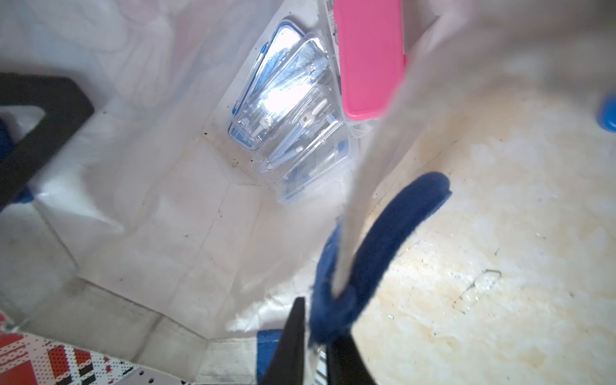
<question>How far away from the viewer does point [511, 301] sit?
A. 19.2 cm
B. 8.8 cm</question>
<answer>A.</answer>
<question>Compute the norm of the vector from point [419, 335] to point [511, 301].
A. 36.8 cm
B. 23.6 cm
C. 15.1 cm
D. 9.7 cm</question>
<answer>D.</answer>
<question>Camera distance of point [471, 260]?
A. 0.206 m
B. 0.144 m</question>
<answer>A.</answer>
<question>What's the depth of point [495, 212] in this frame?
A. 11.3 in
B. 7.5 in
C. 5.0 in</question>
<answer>B.</answer>
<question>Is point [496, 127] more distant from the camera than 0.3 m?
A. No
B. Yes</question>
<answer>A.</answer>
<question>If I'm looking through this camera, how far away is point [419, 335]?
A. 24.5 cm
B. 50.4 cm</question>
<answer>A.</answer>
